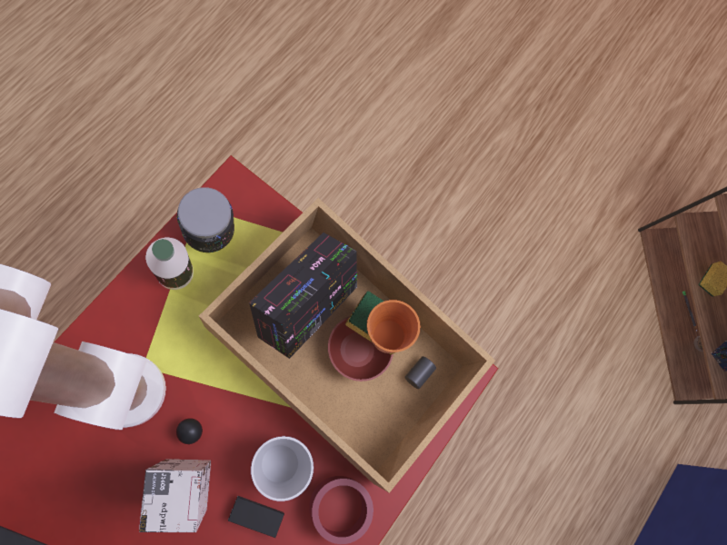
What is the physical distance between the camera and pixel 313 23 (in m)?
1.993

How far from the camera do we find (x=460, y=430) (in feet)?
5.854

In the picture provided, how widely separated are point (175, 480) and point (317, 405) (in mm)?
292

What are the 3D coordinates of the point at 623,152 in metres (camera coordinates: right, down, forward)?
(0.880, -0.407, 2.092)

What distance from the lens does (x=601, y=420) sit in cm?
186.6

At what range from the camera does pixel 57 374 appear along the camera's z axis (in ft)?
2.148

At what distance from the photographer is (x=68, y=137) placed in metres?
1.772

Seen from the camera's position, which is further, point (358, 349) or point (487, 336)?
point (487, 336)

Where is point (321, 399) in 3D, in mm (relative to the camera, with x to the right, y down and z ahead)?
(-70, 211, 1028)

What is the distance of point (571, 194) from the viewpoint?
79.51 inches

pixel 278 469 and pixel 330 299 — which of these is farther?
pixel 278 469

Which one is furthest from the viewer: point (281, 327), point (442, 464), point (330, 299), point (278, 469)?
point (442, 464)

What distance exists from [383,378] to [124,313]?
44.2cm

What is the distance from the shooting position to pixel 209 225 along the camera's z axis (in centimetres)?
96.5

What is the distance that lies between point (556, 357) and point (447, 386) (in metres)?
0.939

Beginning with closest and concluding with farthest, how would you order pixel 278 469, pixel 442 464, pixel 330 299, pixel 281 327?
1. pixel 281 327
2. pixel 330 299
3. pixel 278 469
4. pixel 442 464

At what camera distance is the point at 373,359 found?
105.1 cm

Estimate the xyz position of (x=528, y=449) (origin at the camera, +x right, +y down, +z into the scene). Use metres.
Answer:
(0.482, 0.516, 1.807)

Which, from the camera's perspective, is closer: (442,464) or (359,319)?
(359,319)

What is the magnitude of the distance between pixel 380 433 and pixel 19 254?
1200mm

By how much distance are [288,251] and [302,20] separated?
119.9 centimetres

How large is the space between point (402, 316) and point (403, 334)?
39 millimetres

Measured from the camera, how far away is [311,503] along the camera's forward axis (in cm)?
97.1
